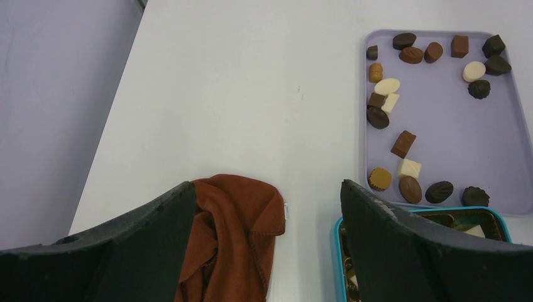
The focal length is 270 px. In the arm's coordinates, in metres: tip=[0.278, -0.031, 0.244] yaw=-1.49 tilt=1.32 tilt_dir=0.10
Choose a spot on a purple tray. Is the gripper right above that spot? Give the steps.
Purple tray: at (471, 149)
Where the gripper would land: (286, 240)
Offset right in the image: about 0.265 m
Offset up in the image: about 0.116 m
Image right, in the arm's axes = (cos(yaw), sin(yaw)) = (cos(-1.49), sin(-1.49)) = (0.081, -0.997)
Image up, in the arm's axes = (-sin(yaw), cos(yaw)) = (0.997, 0.081)
Move = offset right * image right + offset up * image up = 0.265 * (0.081, -0.997) + 0.116 * (0.997, 0.081) = (0.137, -0.255) m
New position = tip + move = (0.278, -0.031) + (0.137, -0.255) = (0.415, -0.286) m
Length of the move = sqrt(0.137^2 + (-0.255)^2) = 0.289 m
Lined up (within 0.02 m)? 0.289 >= 0.02, so no
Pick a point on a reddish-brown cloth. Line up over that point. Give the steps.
Reddish-brown cloth: at (239, 217)
Where the gripper would land: (286, 240)
Offset right in the image: about -0.062 m
Offset up in the image: about 0.031 m
Image right, in the arm's axes = (cos(yaw), sin(yaw)) = (cos(-1.49), sin(-1.49)) = (0.081, -0.997)
Image up, in the arm's axes = (-sin(yaw), cos(yaw)) = (0.997, 0.081)
Move = offset right * image right + offset up * image up = -0.062 * (0.081, -0.997) + 0.031 * (0.997, 0.081) = (0.026, 0.064) m
New position = tip + move = (0.278, -0.031) + (0.026, 0.064) = (0.304, 0.033) m
Length of the move = sqrt(0.026^2 + 0.064^2) = 0.069 m
Lined up before the move (within 0.02 m)? 0.069 >= 0.02, so no
